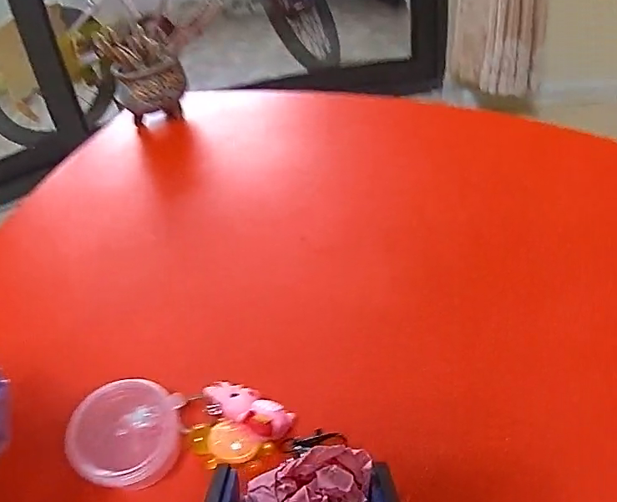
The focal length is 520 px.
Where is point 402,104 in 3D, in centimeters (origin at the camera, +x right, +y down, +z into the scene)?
(9.5, -15.4, 51.3)

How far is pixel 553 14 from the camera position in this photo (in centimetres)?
132.2

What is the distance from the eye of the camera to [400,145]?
0.449 meters

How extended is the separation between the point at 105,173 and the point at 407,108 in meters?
0.304

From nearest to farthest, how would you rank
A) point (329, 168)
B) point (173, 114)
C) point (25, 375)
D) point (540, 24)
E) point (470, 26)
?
point (25, 375)
point (329, 168)
point (173, 114)
point (540, 24)
point (470, 26)

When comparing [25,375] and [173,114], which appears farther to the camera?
[173,114]

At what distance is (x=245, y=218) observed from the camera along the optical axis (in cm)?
38.9

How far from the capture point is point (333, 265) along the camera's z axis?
34.1 centimetres

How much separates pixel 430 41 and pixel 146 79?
121.2cm

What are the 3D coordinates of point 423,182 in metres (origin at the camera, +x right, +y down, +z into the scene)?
(0.091, -0.057, 0.404)

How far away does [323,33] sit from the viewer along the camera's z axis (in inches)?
69.07

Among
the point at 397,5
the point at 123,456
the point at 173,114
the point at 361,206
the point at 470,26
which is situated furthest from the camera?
the point at 397,5

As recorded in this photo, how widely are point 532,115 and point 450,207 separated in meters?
1.301

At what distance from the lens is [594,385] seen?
25.0 centimetres

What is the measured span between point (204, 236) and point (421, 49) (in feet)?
4.426

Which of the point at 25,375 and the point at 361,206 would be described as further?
the point at 361,206

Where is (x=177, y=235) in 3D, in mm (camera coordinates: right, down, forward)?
(-99, -13, 385)

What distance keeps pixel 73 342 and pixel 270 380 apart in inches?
5.55

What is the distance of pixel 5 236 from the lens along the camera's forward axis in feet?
1.392

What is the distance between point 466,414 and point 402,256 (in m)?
0.124

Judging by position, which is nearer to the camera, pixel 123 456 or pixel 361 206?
pixel 123 456

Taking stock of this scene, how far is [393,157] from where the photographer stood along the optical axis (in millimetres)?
434

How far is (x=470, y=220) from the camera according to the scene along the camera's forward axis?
364 millimetres
